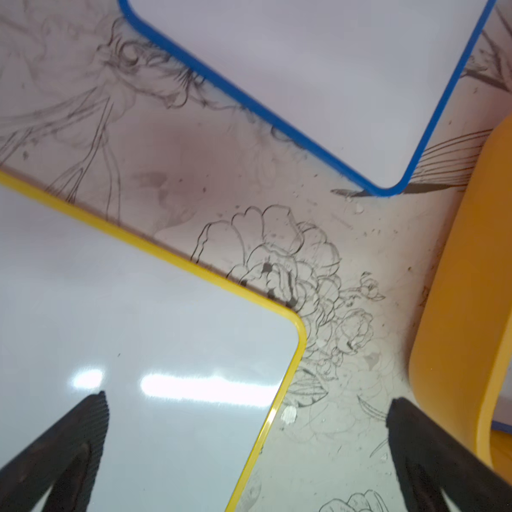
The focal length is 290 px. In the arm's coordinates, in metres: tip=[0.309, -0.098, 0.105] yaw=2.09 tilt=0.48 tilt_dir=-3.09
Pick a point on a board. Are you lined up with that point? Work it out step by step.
Board: pixel (18, 308)
Going straight down, the gripper lands at: (217, 328)
Offset right in the image: about -0.111 m
Offset up in the image: about 0.018 m
Image right, in the arm's axes = (cos(yaw), sin(yaw)) = (cos(2.09), sin(2.09)) = (-0.496, 0.868)
Image up, in the arm's axes = (-sin(yaw), cos(yaw)) = (-0.868, -0.496)
Move = offset right * image right + offset up * image up = -0.111 * (-0.496, 0.868) + 0.018 * (-0.868, -0.496) = (0.039, -0.105) m
New position = tip + move = (0.309, -0.098) + (0.039, -0.105) = (0.348, -0.203) m
Distance to move = sqrt(0.039^2 + (-0.105)^2) = 0.112 m
Lined up (within 0.02 m)? 0.112 >= 0.02, so no
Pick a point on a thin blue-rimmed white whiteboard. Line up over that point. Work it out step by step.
Thin blue-rimmed white whiteboard: pixel (345, 71)
Going straight down, the gripper lands at: (217, 328)
Offset right in the image: about 0.085 m
Offset up in the image: about 0.155 m
Image right, in the arm's axes = (cos(yaw), sin(yaw)) = (cos(2.09), sin(2.09)) = (-0.496, 0.868)
Image up, in the arm's axes = (-sin(yaw), cos(yaw)) = (-0.868, -0.496)
Move = offset right * image right + offset up * image up = 0.085 * (-0.496, 0.868) + 0.155 * (-0.868, -0.496) = (-0.177, -0.003) m
New position = tip + move = (0.309, -0.098) + (-0.177, -0.003) = (0.132, -0.101) m
Distance to move = sqrt((-0.177)^2 + (-0.003)^2) = 0.177 m
Lined up already (within 0.02 m)? 0.177 >= 0.02, so no
